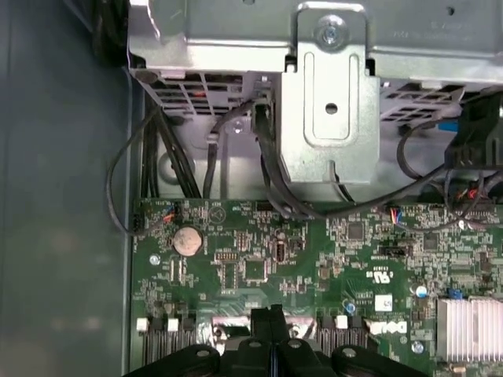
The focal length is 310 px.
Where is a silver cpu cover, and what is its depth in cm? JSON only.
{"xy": [470, 325], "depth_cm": 22.3}
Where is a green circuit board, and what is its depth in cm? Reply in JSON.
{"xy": [354, 266], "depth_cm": 23.0}
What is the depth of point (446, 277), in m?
0.233
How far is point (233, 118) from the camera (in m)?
0.222
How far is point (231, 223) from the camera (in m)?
0.227
